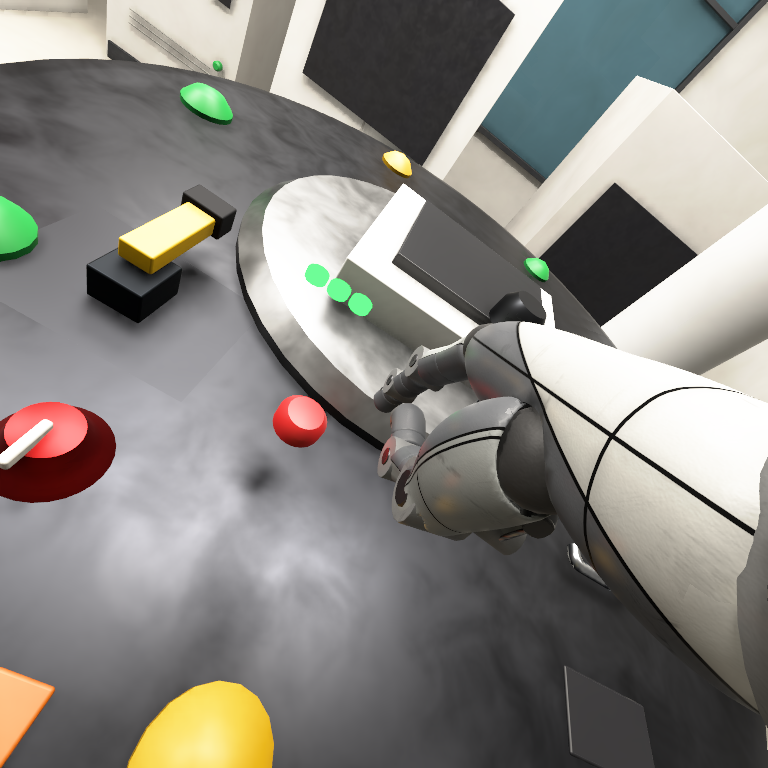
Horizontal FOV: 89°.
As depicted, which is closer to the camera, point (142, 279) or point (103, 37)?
point (142, 279)

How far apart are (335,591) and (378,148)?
85.5 cm

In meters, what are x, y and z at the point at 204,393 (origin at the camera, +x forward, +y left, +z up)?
(0.312, 0.145, -0.008)

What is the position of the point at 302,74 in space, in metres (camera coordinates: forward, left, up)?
(1.653, 0.348, 1.320)

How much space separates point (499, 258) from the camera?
0.55 meters

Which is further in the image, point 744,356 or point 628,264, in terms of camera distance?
point 744,356

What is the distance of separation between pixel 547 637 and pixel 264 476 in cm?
29.2

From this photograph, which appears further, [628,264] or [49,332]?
[628,264]

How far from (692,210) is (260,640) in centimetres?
195.0

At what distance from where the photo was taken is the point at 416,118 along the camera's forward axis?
163.9cm

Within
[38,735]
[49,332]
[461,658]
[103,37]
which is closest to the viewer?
[38,735]

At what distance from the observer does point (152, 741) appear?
18.6cm

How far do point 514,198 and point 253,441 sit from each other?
332.5cm

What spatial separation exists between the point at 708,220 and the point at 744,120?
173.4 cm

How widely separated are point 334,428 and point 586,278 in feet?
5.72

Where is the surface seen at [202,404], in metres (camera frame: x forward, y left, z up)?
(0.306, 0.143, -0.016)

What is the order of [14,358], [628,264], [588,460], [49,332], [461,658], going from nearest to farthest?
[588,460], [14,358], [49,332], [461,658], [628,264]

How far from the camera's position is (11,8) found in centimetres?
190.8

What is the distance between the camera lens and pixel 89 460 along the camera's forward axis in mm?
236

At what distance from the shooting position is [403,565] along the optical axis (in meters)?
0.32

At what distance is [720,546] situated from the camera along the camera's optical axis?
0.05 m

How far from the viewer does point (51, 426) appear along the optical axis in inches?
8.53

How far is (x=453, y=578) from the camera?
335 mm
